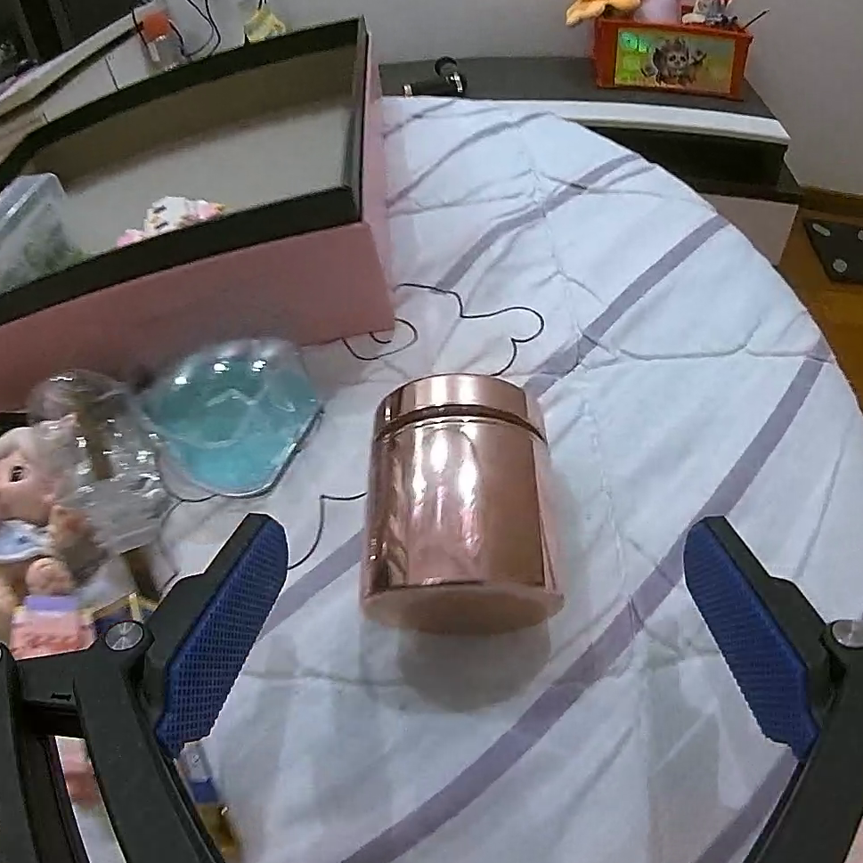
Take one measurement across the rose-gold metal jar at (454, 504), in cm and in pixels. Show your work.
Actual span ≈ 3.9 cm
Edges: (367, 504), (542, 504)
Span in pixels = 542 - 367 = 175 px
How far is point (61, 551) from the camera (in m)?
0.129
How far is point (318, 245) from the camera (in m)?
0.163
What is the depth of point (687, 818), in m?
0.089
